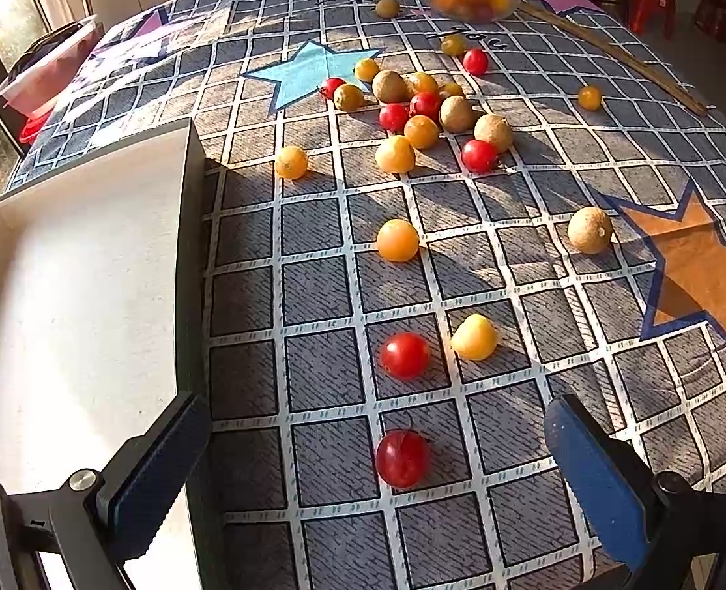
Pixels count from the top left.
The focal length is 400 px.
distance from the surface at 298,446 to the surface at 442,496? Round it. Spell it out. Seven centimetres
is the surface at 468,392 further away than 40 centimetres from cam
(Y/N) N
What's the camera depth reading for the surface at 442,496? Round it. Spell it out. Fifteen centimetres
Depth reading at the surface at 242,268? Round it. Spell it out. Twenty-one centimetres
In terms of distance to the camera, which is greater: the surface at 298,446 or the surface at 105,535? The surface at 298,446
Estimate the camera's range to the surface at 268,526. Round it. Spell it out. Fifteen centimetres
